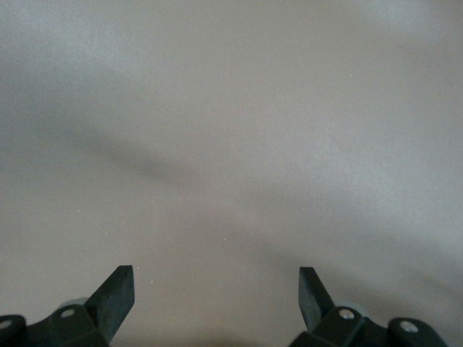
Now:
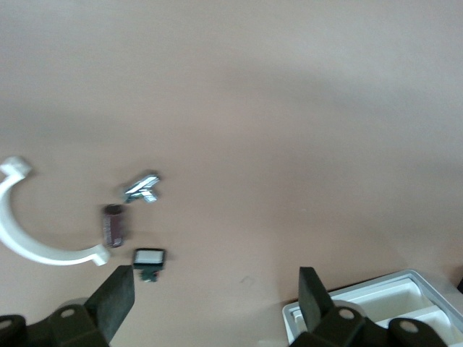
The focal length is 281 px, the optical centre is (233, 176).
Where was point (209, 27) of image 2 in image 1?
[72, 28]
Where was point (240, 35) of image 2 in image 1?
[107, 47]
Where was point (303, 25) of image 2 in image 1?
[181, 59]
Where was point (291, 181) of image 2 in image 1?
[140, 239]
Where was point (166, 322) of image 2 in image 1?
out of view
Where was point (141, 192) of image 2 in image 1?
out of view
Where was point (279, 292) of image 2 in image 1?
out of view
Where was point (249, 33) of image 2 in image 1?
[118, 49]
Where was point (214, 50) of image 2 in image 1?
[73, 55]
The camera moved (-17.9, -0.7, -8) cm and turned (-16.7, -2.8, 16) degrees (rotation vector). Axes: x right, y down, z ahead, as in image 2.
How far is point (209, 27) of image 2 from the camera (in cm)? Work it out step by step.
Match in image 1: (72, 28)
Lens distortion: small
With the camera's turn undone = (72, 28) rotated by (16.7, 2.8, -16) degrees = (8, -27)
Shift in x = 8 − 209 = -201 px
Pixels from centre = 8 − 233 = -225 px
Depth = (focal length × move right − pixels from centre × move ahead) ÷ shift = (281 × (-17.9) − (-225) × (-8)) ÷ (-201) = (-5029.9 − 1800) ÷ (-201) = -6829.9 ÷ (-201) = 34.0 cm
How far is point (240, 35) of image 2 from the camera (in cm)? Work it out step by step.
Match in image 1: (107, 47)
Lens distortion: small
With the camera's turn undone = (107, 47) rotated by (16.7, 2.8, -16) degrees = (55, -16)
Shift in x = 55 − 240 = -185 px
Pixels from centre = 55 − 233 = -178 px
Depth = (focal length × move right − pixels from centre × move ahead) ÷ shift = (281 × (-17.9) − (-178) × (-8)) ÷ (-185) = (-5029.9 − 1424) ÷ (-185) = -6453.9 ÷ (-185) = 34.9 cm
